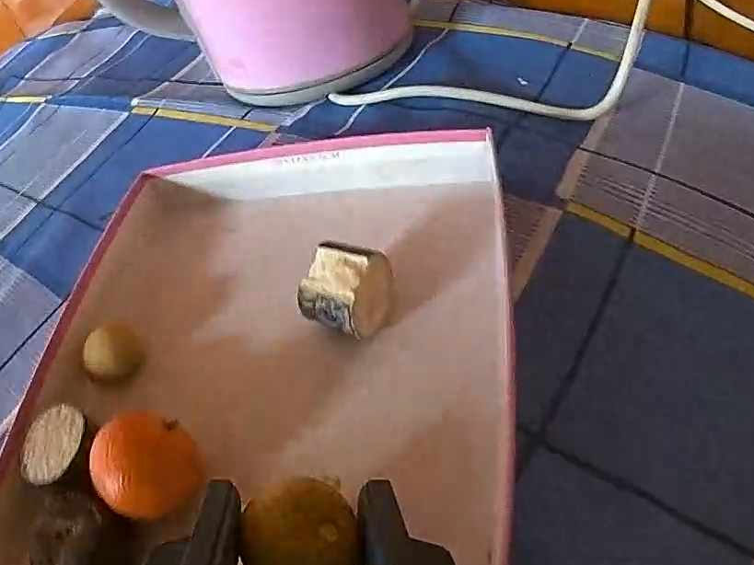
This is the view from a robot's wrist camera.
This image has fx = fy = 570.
<question>Cutting away the image from the bottom up, is the small tan fruit at column 112, row 352 gone before the dark wrinkled fruit at column 81, row 547?</question>
<answer>no</answer>
<question>If the image were mistakenly rotated a full 360 degrees, which side of centre would the dark wrinkled fruit at column 81, row 547 land on, left or right?</question>
<answer>left</answer>
